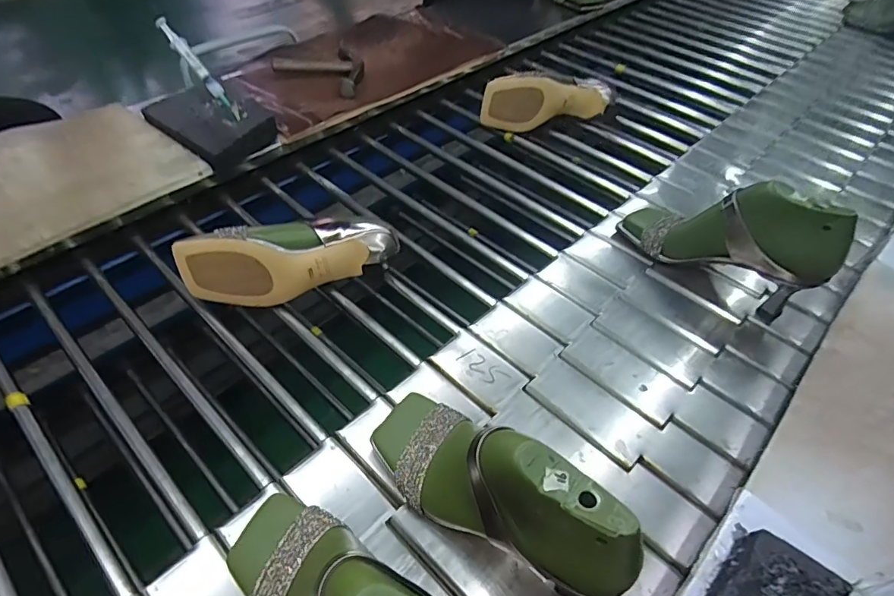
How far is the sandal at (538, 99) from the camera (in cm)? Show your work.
Edge pixels: (481, 102), (613, 102)
Actual size ≈ 22.2 cm
Apparent size = 613 − 481 = 132 px
Focal length ≈ 470 px
Depth = focal length × actual size ÷ apparent size = 470 × 22.2 ÷ 132 = 79.0 cm
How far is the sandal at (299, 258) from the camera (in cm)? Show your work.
Edge pixels: (178, 271), (399, 250)
Actual size ≈ 25.3 cm
Apparent size = √((399 − 178)² + (271 − 250)²) = 222 px
Depth = focal length × actual size ÷ apparent size = 470 × 25.3 ÷ 222 = 53.6 cm
